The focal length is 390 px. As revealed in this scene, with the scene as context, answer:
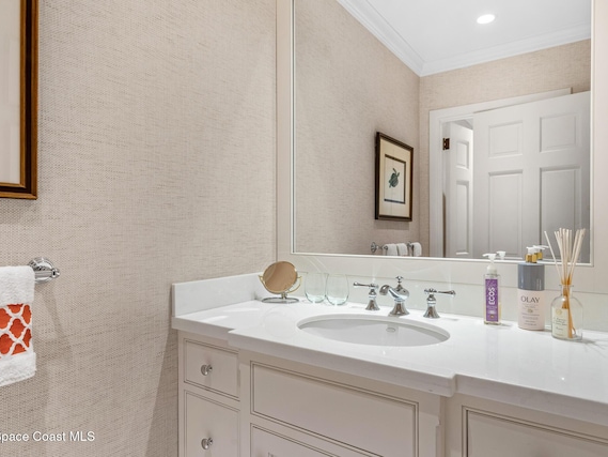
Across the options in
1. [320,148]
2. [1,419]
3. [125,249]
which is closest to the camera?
[1,419]

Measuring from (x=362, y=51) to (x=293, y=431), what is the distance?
1.35 metres

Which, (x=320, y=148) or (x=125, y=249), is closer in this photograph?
(x=125, y=249)

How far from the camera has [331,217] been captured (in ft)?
5.29

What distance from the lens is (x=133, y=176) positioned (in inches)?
44.7

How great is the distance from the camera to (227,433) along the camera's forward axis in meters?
1.11

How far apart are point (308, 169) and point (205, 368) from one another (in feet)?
2.94

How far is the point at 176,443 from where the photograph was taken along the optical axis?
49.2 inches

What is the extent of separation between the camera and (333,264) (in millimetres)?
1566

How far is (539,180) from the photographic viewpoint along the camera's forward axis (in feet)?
3.88

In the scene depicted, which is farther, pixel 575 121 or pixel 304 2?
pixel 304 2

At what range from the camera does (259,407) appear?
1021mm

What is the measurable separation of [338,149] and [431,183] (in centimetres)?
42

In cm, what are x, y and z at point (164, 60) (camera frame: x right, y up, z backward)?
(-45, 54, -122)

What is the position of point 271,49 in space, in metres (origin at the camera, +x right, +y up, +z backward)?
(-0.14, 0.78, -1.70)

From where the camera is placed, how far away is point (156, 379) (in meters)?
1.20

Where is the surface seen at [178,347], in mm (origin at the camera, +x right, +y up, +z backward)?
(-414, -392, -1270)

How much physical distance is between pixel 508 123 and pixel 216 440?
1.31 m

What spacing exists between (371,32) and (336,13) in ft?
0.72

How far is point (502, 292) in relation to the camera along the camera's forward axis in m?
1.21

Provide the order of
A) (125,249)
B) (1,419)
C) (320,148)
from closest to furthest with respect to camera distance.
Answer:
(1,419) → (125,249) → (320,148)

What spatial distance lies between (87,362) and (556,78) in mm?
1555

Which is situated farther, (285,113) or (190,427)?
(285,113)
